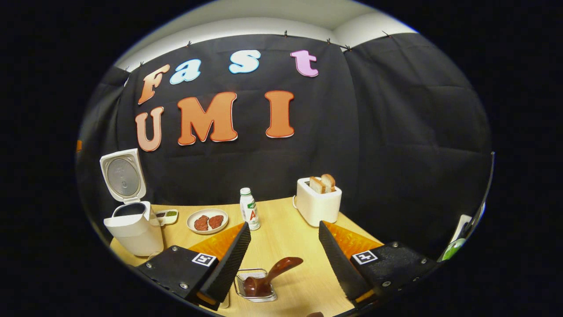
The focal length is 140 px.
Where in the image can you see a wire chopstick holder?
[258, 298]

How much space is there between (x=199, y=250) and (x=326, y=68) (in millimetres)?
1156

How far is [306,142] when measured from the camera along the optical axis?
817 mm

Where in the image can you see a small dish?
(166, 215)

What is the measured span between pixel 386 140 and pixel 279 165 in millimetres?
675

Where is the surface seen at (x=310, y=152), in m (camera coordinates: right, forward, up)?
(0.171, 0.830, 0.065)

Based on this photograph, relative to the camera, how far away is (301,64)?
732 millimetres

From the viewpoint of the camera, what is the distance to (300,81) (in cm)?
74.2

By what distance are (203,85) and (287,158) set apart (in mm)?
706

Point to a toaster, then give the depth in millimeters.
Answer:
(317, 201), 428 millimeters

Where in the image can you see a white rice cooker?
[132, 229]

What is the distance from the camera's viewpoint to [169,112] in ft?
1.924

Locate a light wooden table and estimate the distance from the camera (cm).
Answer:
(286,246), 37.3 cm

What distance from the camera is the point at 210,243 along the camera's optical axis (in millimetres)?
88

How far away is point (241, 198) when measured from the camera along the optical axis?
44.6 cm

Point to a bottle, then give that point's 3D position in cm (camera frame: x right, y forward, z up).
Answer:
(249, 209), at (-11.1, 44.5, -18.5)

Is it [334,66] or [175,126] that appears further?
[334,66]

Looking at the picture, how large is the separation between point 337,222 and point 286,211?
23.2cm

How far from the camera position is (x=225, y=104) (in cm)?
65.4

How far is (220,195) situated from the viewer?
0.752 m

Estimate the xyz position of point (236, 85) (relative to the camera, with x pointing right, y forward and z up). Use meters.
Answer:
(-0.255, 0.648, 0.484)

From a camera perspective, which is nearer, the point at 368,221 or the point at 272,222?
the point at 272,222

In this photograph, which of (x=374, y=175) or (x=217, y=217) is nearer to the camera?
(x=217, y=217)
